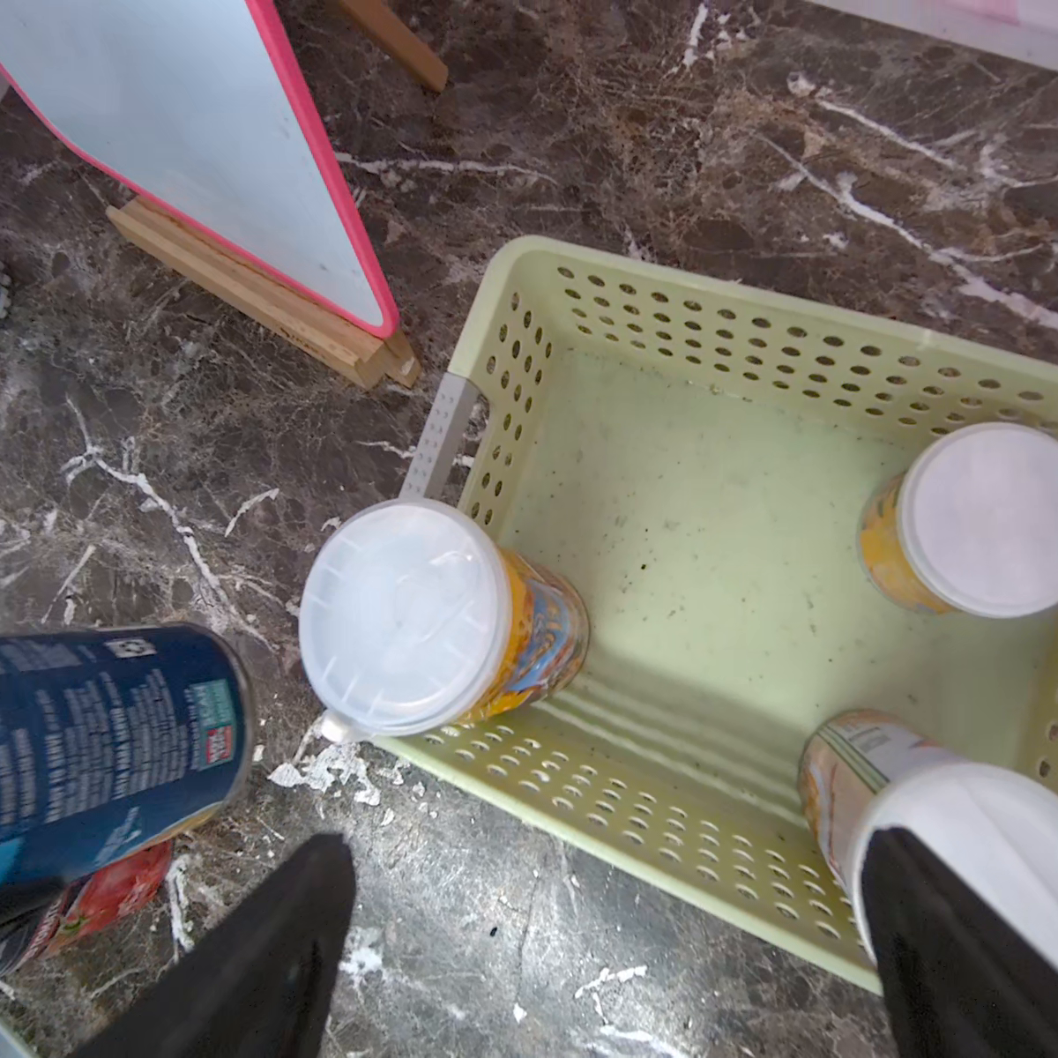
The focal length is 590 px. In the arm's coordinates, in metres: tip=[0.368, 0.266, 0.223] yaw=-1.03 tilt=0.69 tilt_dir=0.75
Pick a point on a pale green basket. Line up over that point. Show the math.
Pale green basket: at (704, 413)
Going straight down, the gripper lands at: (673, 733)
Error right in the image ≈ 0.019 m
Error up in the image ≈ 0.153 m
Image right, in the arm's axes = (cos(yaw), sin(yaw)) = (cos(-1.03), sin(-1.03)) = (0.515, -0.857)
Image up, in the arm's axes = (-sin(yaw), cos(yaw)) = (0.857, 0.515)
Move = error right × image right + error up × image up = 0.019 × (0.515, -0.857) + 0.153 × (0.857, 0.515) = (0.141, 0.063) m
New position = tip + move = (0.368, 0.266) + (0.141, 0.063) = (0.509, 0.329) m
Distance to move = √(0.141² + 0.063²) = 0.154 m
Already lined up (within 0.02 m)? 0.154 ≥ 0.02, so no
